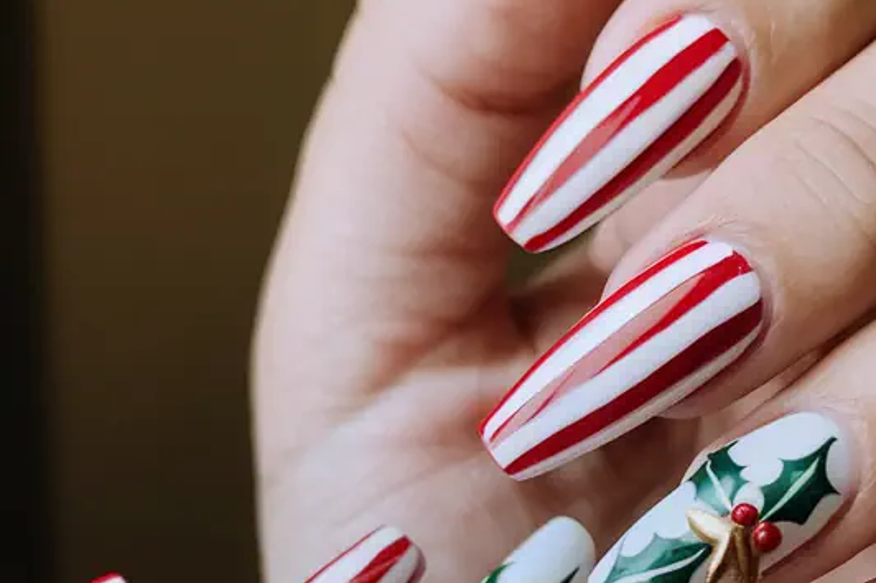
Input: From where the camera is, is the long coffin-shaped nail at column 629, row 358 the more distant one compared to pixel column 341, row 429?
Output: no
Input: Please compute the straight-line distance between pixel column 285, row 432 and the long coffin-shaped nail at column 629, row 358. Answer in a sentence.
Output: It's about 6.4 centimeters.
Input: Estimate depth: pixel column 285, row 527. Answer in a sentence.
Output: It's about 21.6 centimeters away.
Input: Depth of pixel column 786, row 292 from the viewer? Answer in a sentence.
Output: That's 16.2 centimeters.
Input: Camera distance of pixel column 285, row 432? Tell me briefly.
Output: About 21.4 centimeters.
Input: How long would a straight line from pixel column 341, row 429 to pixel column 786, row 292 be? Tell me briefly.
Output: Estimated: 6.7 centimeters.
